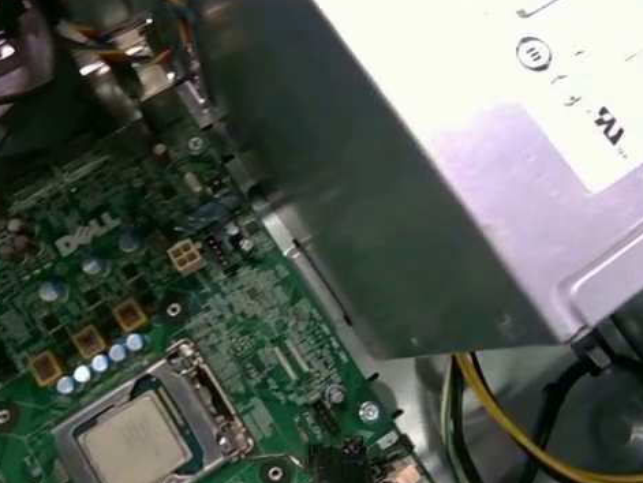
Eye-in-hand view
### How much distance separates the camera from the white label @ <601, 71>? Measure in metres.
The depth of the white label @ <601, 71> is 0.093 m.

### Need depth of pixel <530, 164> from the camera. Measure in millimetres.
The distance from the camera to pixel <530, 164> is 87 mm.

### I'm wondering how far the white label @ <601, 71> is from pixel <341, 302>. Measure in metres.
distance from pixel <341, 302> to the white label @ <601, 71> is roughly 0.150 m

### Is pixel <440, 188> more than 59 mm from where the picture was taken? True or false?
True

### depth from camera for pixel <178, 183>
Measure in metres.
Relative to the camera, pixel <178, 183> sits at a depth of 0.228 m.

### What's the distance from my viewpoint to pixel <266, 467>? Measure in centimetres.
Along the camera's viewing axis, pixel <266, 467> is 20.4 cm out.

